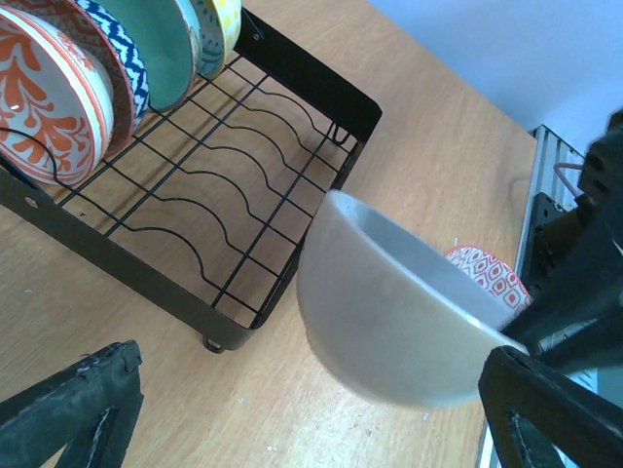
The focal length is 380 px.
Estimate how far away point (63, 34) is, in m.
0.227
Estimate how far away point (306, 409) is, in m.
0.288
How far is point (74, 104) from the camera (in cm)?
22.6
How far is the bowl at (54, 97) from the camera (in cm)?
26.0
